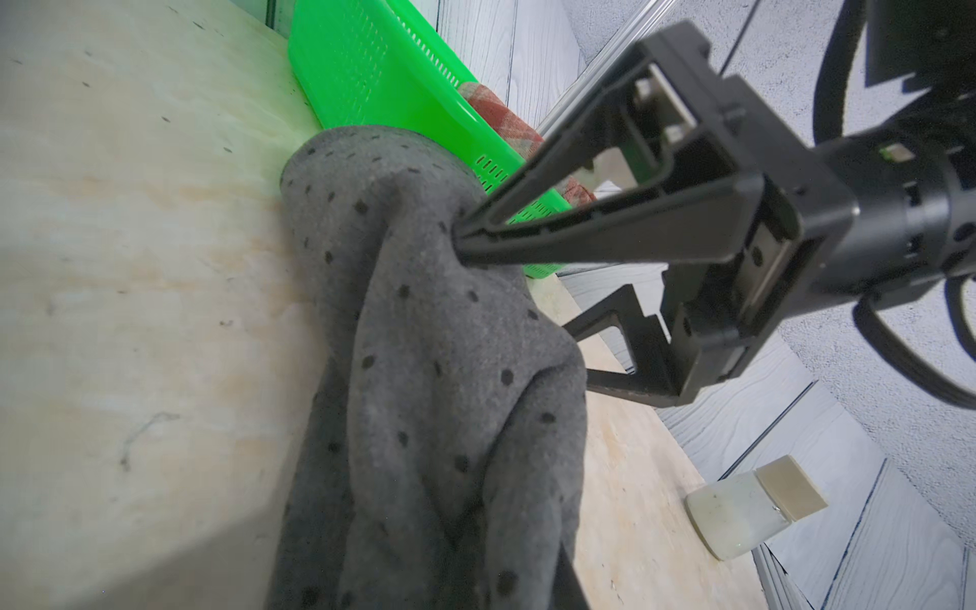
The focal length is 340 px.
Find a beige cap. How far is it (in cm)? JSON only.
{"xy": [784, 479], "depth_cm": 32.4}
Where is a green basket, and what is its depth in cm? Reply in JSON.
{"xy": [377, 70], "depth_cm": 19.8}
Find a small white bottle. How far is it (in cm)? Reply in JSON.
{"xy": [747, 507], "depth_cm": 32.8}
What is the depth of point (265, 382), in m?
0.106
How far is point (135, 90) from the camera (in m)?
0.138
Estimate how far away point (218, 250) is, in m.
0.121
